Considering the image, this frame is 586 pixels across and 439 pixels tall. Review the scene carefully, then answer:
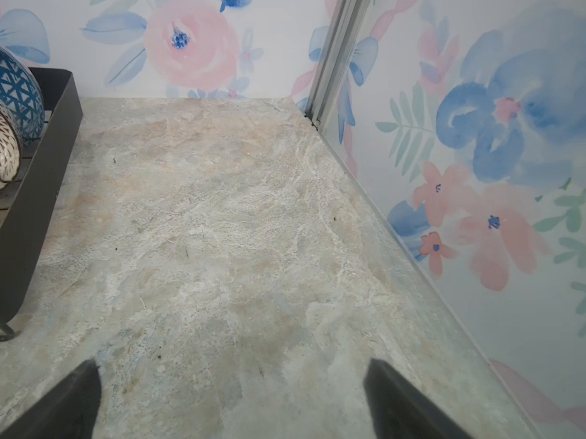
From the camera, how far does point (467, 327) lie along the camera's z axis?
1.158ft

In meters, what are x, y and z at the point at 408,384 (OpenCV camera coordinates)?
(0.030, 0.042, 0.084)

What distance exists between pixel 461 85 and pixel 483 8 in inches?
2.50

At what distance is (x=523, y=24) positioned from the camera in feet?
0.949

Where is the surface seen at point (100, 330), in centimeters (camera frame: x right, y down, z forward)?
(-15.0, 8.2, 19.2)

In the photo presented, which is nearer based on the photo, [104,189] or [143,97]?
[104,189]

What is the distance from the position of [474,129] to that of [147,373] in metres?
0.371

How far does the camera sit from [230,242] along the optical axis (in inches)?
11.05

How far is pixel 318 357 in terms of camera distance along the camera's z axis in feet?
0.770

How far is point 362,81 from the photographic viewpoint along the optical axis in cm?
46.6

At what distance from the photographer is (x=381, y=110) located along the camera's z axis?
17.18 inches

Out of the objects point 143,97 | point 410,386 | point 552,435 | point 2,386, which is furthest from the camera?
point 143,97

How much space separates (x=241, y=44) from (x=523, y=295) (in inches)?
17.85

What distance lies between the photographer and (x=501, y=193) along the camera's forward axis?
0.314 m

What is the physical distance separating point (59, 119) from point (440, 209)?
1.409ft

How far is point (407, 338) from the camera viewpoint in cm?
27.2

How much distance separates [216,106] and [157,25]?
13.5 cm

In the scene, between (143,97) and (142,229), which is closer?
(142,229)

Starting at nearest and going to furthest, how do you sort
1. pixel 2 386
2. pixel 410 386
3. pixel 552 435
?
pixel 410 386
pixel 2 386
pixel 552 435

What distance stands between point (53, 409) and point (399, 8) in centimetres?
48.9

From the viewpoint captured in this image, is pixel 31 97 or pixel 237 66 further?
pixel 237 66

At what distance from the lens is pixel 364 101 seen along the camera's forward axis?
1.533ft

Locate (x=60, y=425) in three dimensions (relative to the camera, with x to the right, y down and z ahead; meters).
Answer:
(-0.057, 0.048, 0.059)
